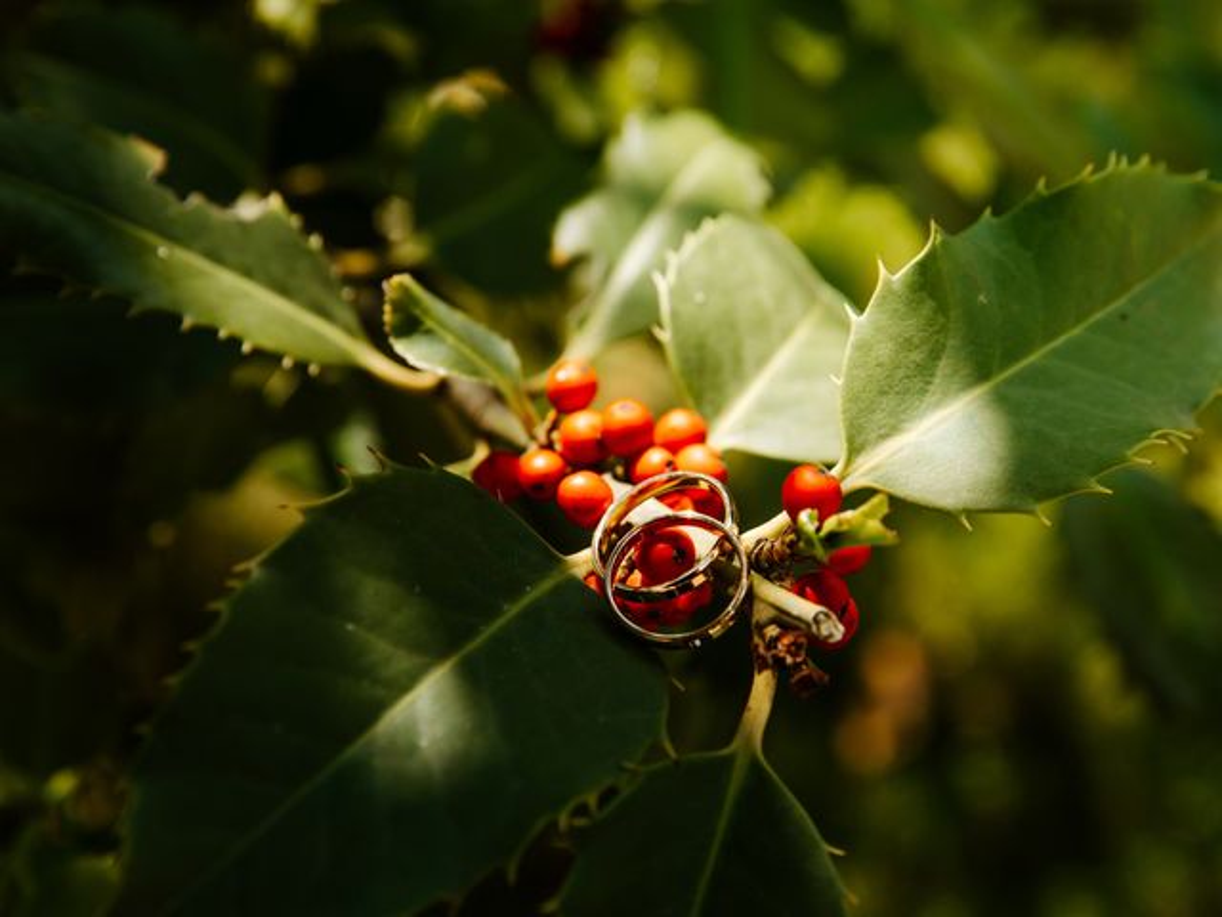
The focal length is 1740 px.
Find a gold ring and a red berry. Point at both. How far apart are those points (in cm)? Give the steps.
Gold ring: pixel (680, 581), depth ≈ 23.9 cm
Red berry: pixel (831, 600), depth ≈ 24.9 cm
Gap across the image ≈ 2.2 cm
Depth gap = 24.9 - 23.9 = 1.0 cm
Straight-line distance = sqrt(gap across the image^2 + depth gap^2) = sqrt(2.2^2 + 1.0^2) = 2.4 cm
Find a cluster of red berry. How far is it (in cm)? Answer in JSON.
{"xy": [596, 449], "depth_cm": 26.5}
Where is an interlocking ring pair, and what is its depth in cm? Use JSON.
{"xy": [705, 570], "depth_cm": 24.2}
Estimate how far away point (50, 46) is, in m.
0.357
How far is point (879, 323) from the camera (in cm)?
25.7
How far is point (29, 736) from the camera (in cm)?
35.9
